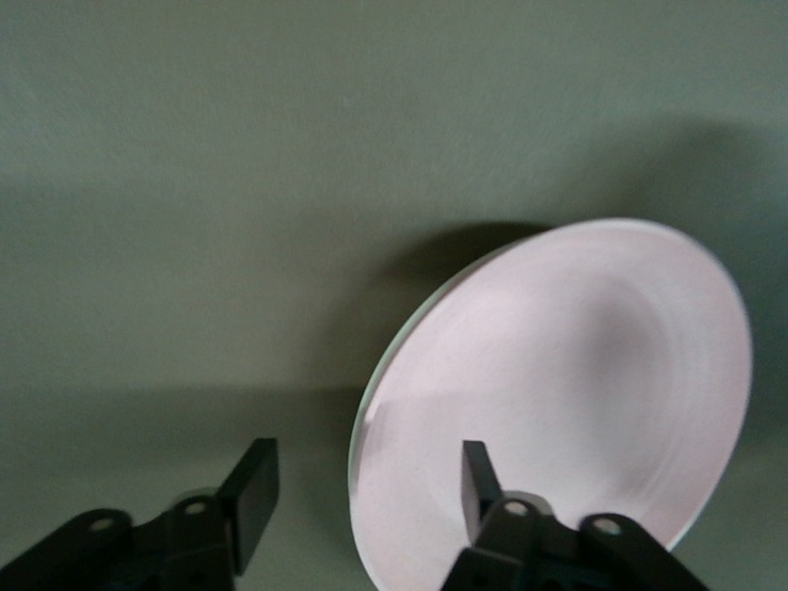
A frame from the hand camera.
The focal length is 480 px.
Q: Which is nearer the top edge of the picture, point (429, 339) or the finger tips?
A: point (429, 339)
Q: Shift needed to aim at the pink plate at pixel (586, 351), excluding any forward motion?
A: right by 9.6cm and up by 3.5cm
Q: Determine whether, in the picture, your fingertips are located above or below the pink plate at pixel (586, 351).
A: below
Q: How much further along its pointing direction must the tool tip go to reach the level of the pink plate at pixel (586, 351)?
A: approx. 5.5cm
